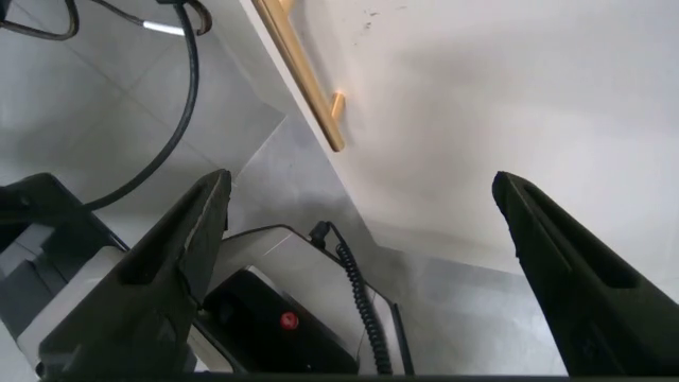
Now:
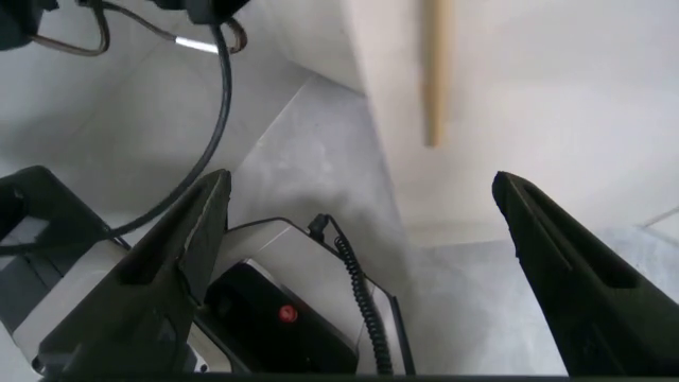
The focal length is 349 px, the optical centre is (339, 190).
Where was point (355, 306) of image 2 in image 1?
[356, 313]
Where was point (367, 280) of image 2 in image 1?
[368, 287]
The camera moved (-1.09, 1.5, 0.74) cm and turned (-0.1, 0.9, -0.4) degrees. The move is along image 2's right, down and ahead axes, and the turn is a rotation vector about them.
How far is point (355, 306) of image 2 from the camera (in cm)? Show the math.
In image 1: (356, 313)
Lens distortion: small
Corrected for the turn = (356, 313) rotated by (0.1, -0.9, 0.4) degrees = (350, 312)
Parallax in y = 312 - 306 = 6 px, too small to triangulate
Estimated depth: about 70.3 cm
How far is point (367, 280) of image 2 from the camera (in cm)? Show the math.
In image 1: (368, 287)
Lens distortion: small
Corrected for the turn = (368, 287) rotated by (0.1, -0.9, 0.4) degrees = (362, 286)
Parallax in y = 286 - 280 = 6 px, too small to triangulate
Estimated depth: about 72.5 cm
